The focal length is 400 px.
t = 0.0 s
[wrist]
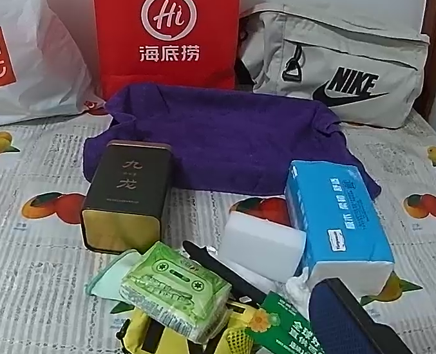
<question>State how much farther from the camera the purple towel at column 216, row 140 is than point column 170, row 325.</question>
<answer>30.0 cm.</answer>
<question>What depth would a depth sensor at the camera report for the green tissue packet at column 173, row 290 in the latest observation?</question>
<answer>29.2 cm.</answer>
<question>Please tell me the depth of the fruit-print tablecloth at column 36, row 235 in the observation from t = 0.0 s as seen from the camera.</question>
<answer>40.4 cm.</answer>
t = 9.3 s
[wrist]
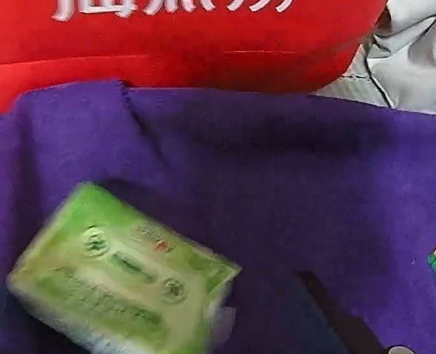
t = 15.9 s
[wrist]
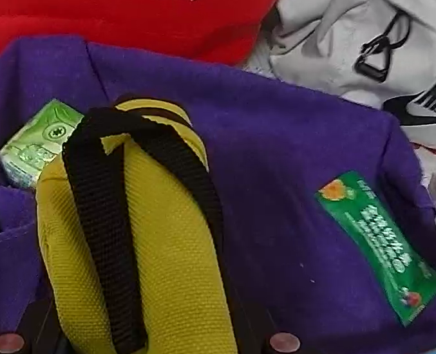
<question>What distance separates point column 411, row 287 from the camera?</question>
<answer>27.5 cm.</answer>
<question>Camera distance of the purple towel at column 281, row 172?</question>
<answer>29.5 cm.</answer>
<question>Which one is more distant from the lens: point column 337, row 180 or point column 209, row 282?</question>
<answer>Point column 337, row 180.</answer>
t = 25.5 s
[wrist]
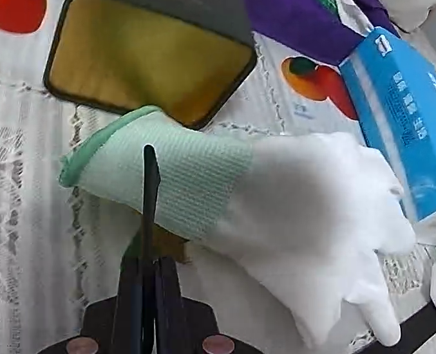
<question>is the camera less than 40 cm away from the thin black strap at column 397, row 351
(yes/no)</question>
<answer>Yes.</answer>
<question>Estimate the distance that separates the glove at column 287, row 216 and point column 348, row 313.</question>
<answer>8.3 cm.</answer>
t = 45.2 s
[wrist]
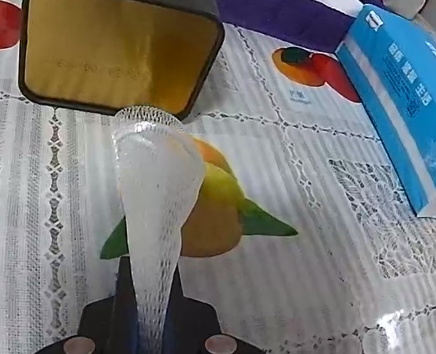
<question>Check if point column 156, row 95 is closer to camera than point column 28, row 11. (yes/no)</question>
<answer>No.</answer>
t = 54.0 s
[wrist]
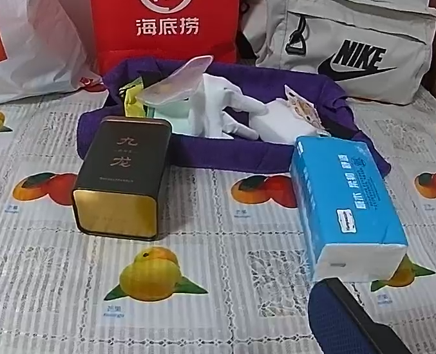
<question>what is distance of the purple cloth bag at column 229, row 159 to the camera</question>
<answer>46.4 cm.</answer>
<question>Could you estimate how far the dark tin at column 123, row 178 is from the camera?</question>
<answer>35.1 cm.</answer>
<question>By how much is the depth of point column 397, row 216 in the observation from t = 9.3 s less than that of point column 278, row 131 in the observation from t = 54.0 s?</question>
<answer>26.8 cm.</answer>
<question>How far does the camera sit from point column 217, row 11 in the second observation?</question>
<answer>15.0 cm.</answer>
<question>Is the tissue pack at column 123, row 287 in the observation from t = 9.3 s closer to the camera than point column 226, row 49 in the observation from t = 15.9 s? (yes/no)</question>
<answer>Yes.</answer>
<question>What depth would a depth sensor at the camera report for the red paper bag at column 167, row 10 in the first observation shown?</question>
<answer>57.2 cm.</answer>
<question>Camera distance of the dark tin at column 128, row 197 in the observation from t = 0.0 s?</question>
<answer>37.9 cm.</answer>
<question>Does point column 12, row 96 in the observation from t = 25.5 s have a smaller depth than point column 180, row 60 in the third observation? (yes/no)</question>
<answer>Yes.</answer>
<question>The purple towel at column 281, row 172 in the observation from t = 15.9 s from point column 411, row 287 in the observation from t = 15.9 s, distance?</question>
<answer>14.0 cm.</answer>
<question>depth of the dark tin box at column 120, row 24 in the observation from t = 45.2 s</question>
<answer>14.2 cm.</answer>
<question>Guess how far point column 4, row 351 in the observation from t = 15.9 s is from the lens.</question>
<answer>6.8 cm.</answer>
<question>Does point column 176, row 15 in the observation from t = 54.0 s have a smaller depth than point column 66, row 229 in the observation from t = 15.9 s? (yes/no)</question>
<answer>No.</answer>
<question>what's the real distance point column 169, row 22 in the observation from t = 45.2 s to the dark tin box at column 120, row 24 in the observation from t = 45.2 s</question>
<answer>1.9 cm.</answer>
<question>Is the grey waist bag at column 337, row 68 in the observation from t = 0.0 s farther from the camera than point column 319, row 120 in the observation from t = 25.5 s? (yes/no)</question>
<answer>Yes.</answer>
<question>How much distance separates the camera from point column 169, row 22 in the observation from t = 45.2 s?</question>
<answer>14.5 cm.</answer>
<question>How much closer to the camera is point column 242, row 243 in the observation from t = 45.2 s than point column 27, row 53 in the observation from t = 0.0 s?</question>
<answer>31.9 cm.</answer>
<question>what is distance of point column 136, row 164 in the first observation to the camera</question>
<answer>42.0 cm.</answer>
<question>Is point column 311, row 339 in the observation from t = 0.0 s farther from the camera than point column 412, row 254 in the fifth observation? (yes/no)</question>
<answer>Yes.</answer>
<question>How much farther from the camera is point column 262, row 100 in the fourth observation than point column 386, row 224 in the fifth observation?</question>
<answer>3.6 cm.</answer>
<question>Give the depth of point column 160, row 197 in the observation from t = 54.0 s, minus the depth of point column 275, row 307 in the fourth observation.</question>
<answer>19.5 cm.</answer>
